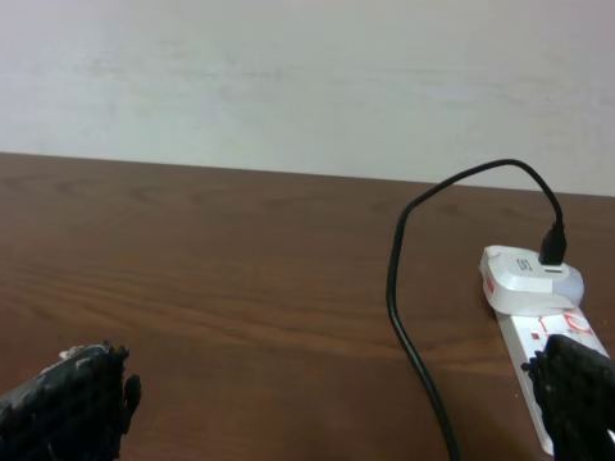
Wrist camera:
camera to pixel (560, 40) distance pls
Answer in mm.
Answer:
Close to 495 millimetres.
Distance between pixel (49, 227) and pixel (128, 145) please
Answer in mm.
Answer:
About 216 millimetres, straight-line.
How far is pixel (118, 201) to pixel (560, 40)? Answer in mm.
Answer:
approx 600 millimetres
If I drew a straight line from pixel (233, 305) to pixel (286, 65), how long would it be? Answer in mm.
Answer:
350 millimetres or so.
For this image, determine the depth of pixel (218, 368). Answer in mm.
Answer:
The depth is 319 millimetres.
